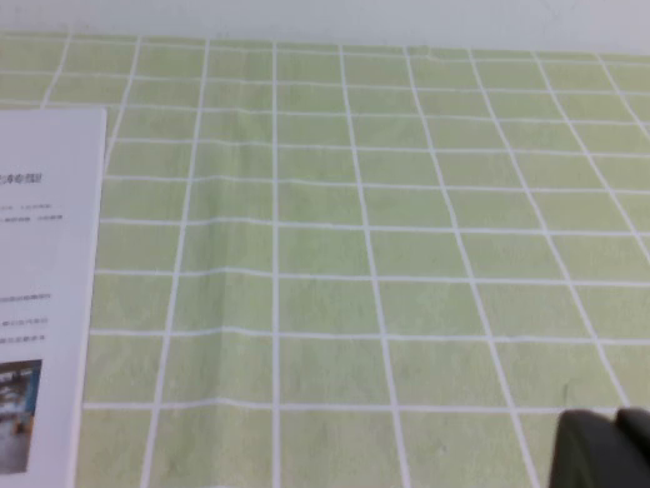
What distance separates point (x=311, y=15) from the camera?
1: 55 cm
2: 27 cm
1

What distance separates point (x=290, y=49) from the camera?
1: 56 cm
2: 27 cm
1

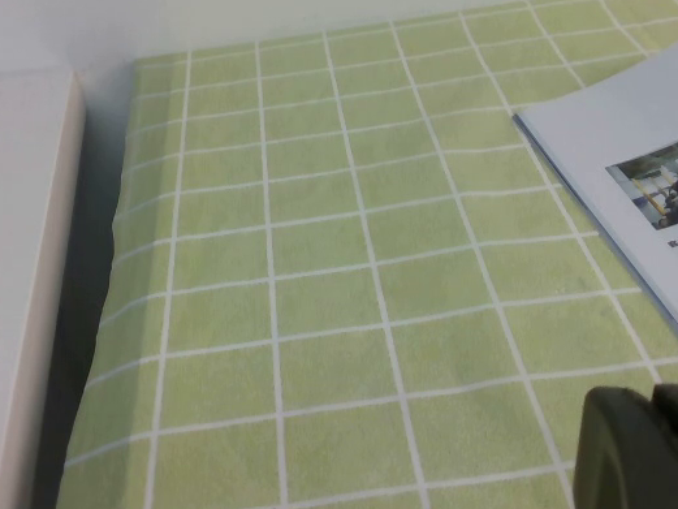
What distance separates point (x=289, y=216) from the camera?
1: 6 cm
2: 12 cm
3: 41 cm
4: 22 cm
3

What distance separates point (x=74, y=180) from the camera?
1: 50 cm
2: 85 cm
1

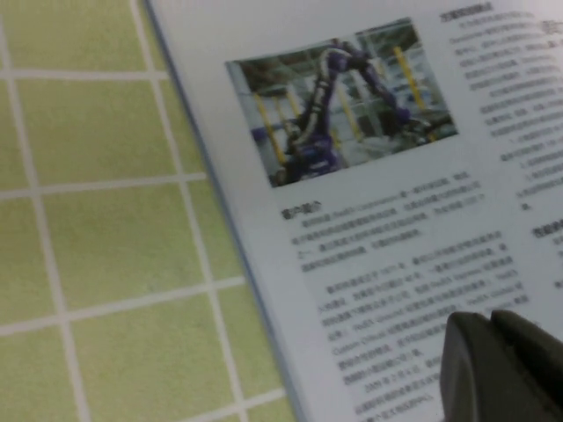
What distance separates point (x=485, y=76) from the camera?
1: 62 cm
2: 38 cm
3: 15 cm
4: 24 cm
4

What distance separates point (x=482, y=327) from the camera?
1: 10 cm
2: 16 cm
1

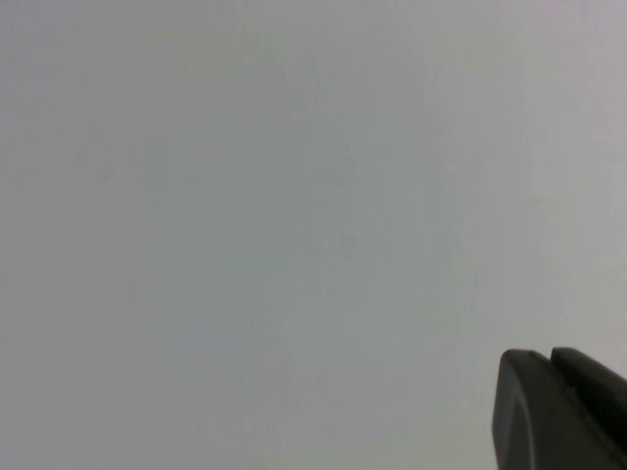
What distance separates point (x=609, y=435) from the camera?
1: 8 cm
2: 4 cm
3: 16 cm
4: 2 cm
1

What distance separates point (x=321, y=335) from the camera?
1: 162 cm
2: 41 cm
3: 82 cm
2

